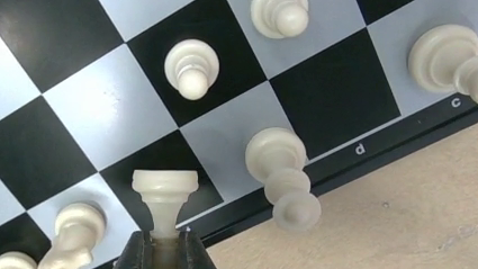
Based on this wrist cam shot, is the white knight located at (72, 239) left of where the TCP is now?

Yes.

